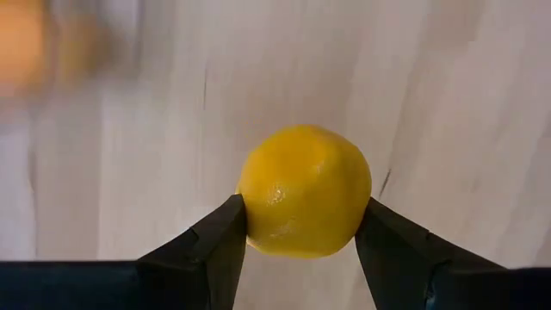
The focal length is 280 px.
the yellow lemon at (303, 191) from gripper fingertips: 2.5 cm
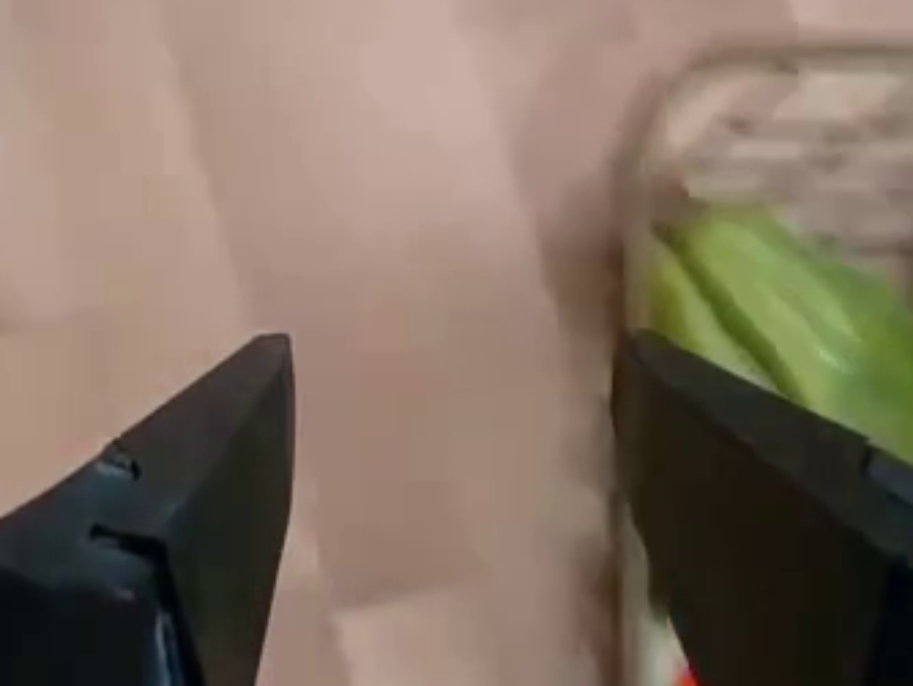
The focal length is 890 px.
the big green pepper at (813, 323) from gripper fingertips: 13.7 cm
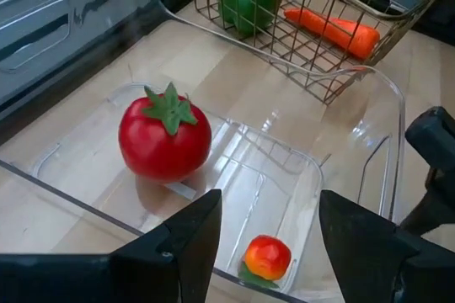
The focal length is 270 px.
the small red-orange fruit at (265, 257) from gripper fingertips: 9.1 cm
